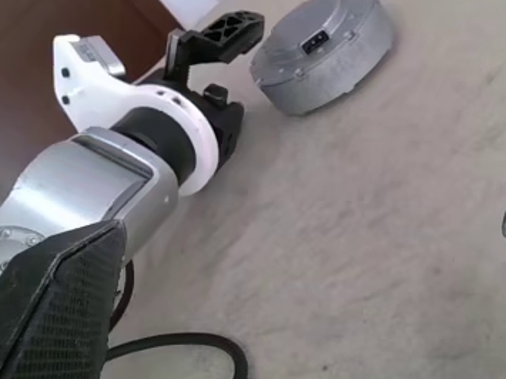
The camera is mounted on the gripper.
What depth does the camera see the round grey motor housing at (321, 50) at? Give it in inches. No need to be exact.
13 in
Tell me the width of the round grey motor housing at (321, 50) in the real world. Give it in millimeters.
84 mm
